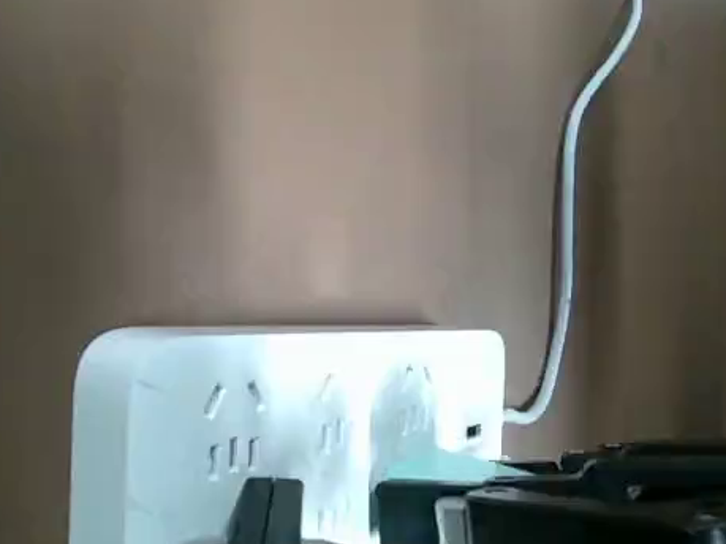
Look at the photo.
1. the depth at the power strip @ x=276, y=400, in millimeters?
161
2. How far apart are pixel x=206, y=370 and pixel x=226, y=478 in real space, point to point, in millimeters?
28
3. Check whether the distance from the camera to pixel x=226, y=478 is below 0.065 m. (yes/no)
no
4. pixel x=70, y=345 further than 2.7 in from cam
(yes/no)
yes
